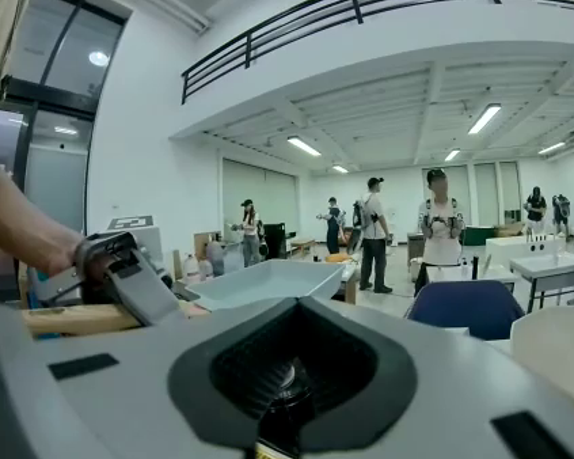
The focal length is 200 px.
pixel [329, 184] behind pixel [215, 99] (depth): 3.3 metres
pixel [394, 203] depth (from camera): 5.3 metres
pixel [443, 277] distance from lens: 1.3 metres
